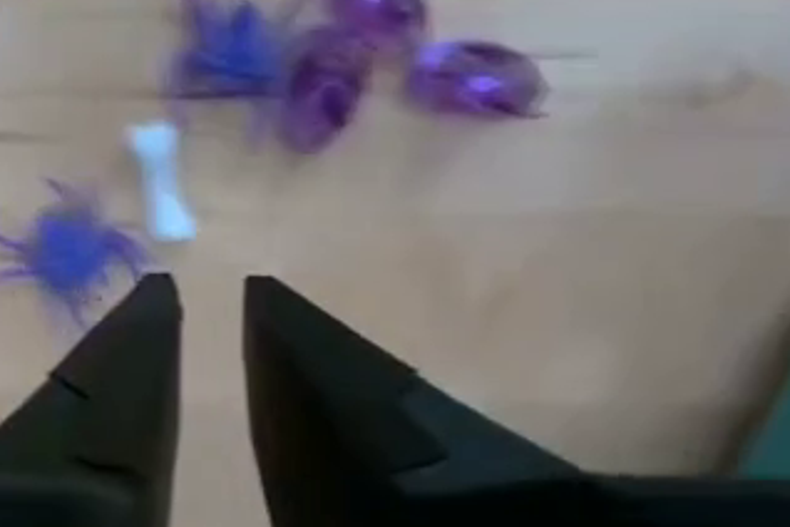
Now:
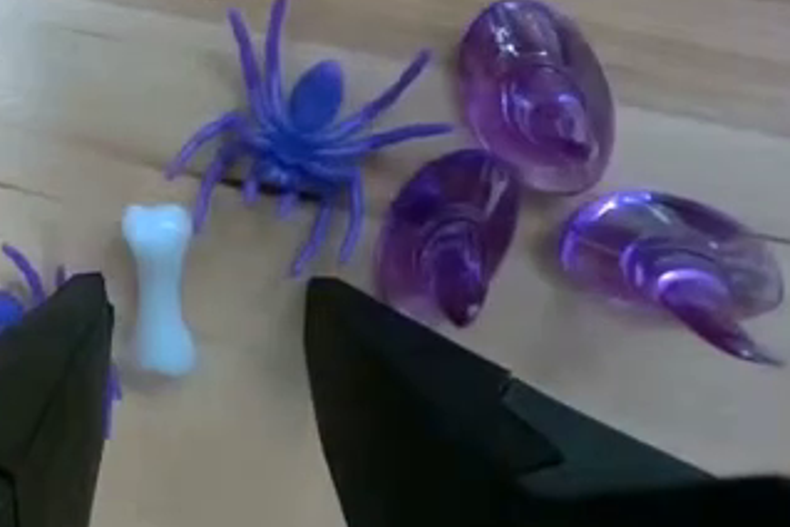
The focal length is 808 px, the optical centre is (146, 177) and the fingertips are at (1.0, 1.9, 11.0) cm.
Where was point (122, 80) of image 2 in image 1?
[106, 42]
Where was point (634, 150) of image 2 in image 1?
[443, 18]
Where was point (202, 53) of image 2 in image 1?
[160, 12]
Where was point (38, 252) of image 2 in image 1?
[64, 177]
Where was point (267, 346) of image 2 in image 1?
[241, 206]
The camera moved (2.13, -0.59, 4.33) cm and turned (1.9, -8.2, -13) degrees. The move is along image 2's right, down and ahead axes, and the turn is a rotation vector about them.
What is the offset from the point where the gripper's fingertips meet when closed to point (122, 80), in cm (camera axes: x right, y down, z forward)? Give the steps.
Match in image 1: (106, 42)
Lens distortion: small
Corrected for the turn = (106, 42) rotated by (-1.9, 8.2, 13) degrees = (249, 76)
Shift in x = 249 - 122 = 127 px
Pixels from centre = 249 - 146 = 103 px
Depth = (focal length * move right - pixels from centre * move ahead) / shift = (808 * 2.13 - 103 * 4.33) / 127 = (1721.04 - 445.99) / 127 = 1275.05 / 127 = 10.0 cm
Right of the camera = (x - centre x) * depth / focal length = (122 - 146) * 10.0 / 808 = -0.3 cm
Down from the camera = (y - centre y) * depth / focal length = (80 - 177) * 10.0 / 808 = -1.2 cm
From the fingertips = (right, down, depth) - fingertips = (-0.3, -1.2, 10.0) - (1.0, 1.9, 11.0) = (-1.3, -3.1, -1.0) cm
Between the fingers? no
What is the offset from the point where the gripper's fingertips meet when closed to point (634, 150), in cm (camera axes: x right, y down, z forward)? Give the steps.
Match in image 1: (443, 18)
Lens distortion: small, but the parallax is too slight for a reliable depth
Depth ≈ 9.0 cm
Right of the camera = (x - centre x) * depth / focal length = (634 - 146) * 9.0 / 808 = 5.4 cm
Down from the camera = (y - centre y) * depth / focal length = (150 - 177) * 9.0 / 808 = -0.3 cm
From the fingertips = (right, down, depth) - fingertips = (5.4, -0.3, 9.0) - (1.0, 1.9, 11.0) = (4.4, -2.2, -2.0) cm
Between the fingers? no
